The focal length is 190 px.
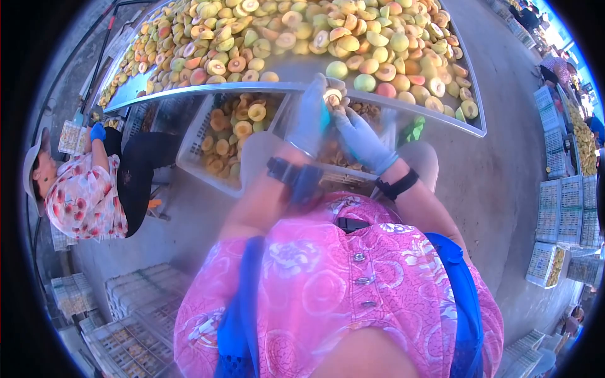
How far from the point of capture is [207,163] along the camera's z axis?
2.336ft

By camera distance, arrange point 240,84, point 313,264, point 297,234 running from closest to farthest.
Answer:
point 313,264
point 297,234
point 240,84

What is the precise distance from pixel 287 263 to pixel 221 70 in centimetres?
56.7

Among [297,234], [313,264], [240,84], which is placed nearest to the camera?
[313,264]

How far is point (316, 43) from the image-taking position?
1.444 feet

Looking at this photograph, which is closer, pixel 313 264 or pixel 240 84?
pixel 313 264

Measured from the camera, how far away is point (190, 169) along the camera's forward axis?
612 millimetres

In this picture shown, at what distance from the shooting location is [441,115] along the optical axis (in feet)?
1.361

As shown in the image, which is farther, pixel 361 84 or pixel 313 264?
pixel 361 84

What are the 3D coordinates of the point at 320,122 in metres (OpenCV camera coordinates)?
(0.003, -0.120, 0.315)

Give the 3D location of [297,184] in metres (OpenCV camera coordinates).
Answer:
(-0.037, -0.014, 0.328)

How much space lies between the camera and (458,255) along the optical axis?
0.668 feet

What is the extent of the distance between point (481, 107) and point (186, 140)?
1.069 m

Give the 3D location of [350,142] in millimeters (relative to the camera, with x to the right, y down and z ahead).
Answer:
(54, -87, 321)

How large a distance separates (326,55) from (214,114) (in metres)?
0.522

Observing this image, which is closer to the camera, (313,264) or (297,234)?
(313,264)

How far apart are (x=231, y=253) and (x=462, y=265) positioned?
0.297m

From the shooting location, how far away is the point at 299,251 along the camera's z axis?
203mm

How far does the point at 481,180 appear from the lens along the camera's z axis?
0.782 meters

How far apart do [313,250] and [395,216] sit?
202mm

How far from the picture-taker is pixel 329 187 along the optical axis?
2.688ft

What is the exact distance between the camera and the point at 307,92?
319 mm

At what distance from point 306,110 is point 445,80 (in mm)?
483
